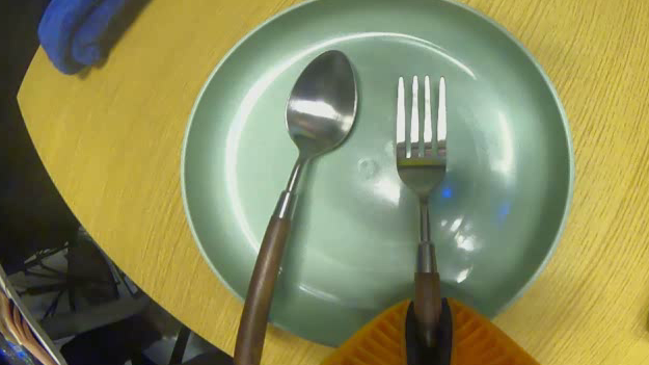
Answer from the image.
Question: What's the range from the camera to the surface at (x=459, y=236)? Report lengths in centimetres. Round it.
Answer: 16 centimeters

Question: Along the viewing direction, how far away is the fork at (x=422, y=171)? Report lengths in centimetres. Round it.
Answer: 16 centimeters

Question: Would the surface at (x=457, y=57) be more than 7 centimeters from the camera in this shot?
Answer: yes

